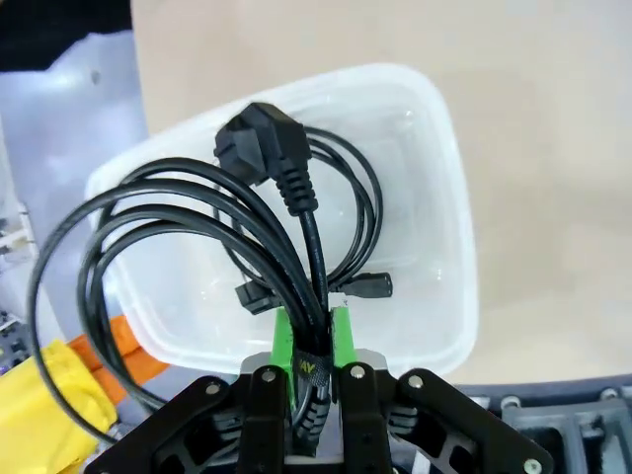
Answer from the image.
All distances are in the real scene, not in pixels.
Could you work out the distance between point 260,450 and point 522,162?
Approx. 295 millimetres
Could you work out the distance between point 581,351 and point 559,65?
Approx. 284 millimetres
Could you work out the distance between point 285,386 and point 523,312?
Approx. 298 millimetres
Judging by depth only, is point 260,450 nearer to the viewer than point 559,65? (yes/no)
Yes
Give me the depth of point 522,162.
Approx. 267 millimetres
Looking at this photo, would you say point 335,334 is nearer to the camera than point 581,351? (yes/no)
Yes
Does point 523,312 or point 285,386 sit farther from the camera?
Point 523,312
